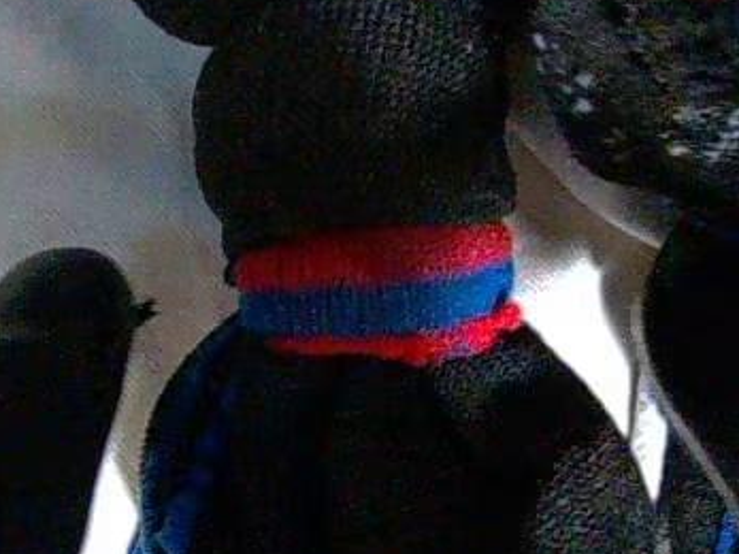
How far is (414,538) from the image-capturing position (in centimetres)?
7.2

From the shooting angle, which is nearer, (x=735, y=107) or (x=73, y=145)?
(x=735, y=107)

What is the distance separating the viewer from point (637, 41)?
7.2 centimetres

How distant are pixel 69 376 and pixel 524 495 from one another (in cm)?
4.4

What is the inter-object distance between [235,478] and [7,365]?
2.3 centimetres

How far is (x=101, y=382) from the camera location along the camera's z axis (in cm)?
9.1

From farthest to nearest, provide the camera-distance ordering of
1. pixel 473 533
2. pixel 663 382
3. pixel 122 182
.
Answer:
pixel 122 182 → pixel 663 382 → pixel 473 533

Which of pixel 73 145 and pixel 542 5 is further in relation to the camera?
pixel 73 145

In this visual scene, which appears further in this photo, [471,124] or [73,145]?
[73,145]

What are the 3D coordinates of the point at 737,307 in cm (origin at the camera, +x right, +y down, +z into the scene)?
(3.5, 0.3, 8.3)

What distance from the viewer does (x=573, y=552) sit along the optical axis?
7.1cm

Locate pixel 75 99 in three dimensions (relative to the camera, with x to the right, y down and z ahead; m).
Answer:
(-0.041, -0.025, 0.116)

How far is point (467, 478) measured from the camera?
0.243 feet

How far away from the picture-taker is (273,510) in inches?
3.07

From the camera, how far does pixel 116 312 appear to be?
0.314 ft

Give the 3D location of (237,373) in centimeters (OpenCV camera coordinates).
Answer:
(-1.3, 0.9, 8.4)

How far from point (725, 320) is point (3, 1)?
99mm

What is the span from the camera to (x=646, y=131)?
3.07 inches

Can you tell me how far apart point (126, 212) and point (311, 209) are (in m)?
0.050

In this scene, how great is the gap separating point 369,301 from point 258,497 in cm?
2.0

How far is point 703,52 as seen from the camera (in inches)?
2.74

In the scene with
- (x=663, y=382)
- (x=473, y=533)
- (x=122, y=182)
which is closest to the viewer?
(x=473, y=533)
